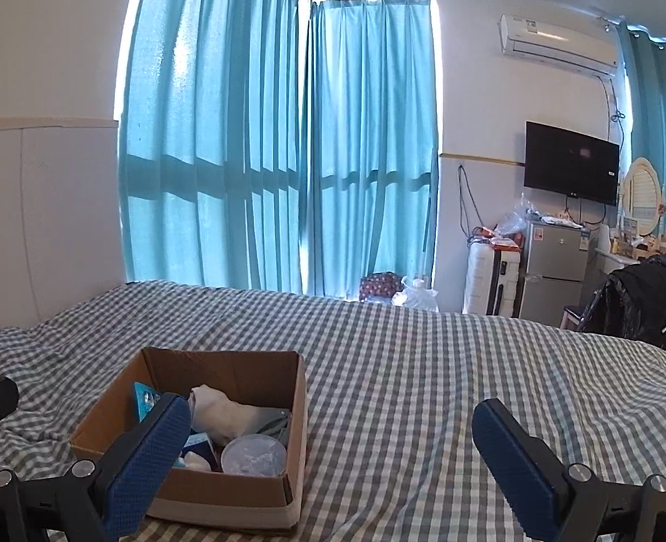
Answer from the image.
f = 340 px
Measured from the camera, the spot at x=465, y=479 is 11 inches away.
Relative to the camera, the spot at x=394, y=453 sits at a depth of 14 inches.
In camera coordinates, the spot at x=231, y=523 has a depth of 9 inches.
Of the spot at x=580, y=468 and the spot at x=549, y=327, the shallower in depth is the spot at x=580, y=468.
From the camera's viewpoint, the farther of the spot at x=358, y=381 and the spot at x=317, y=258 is the spot at x=317, y=258.
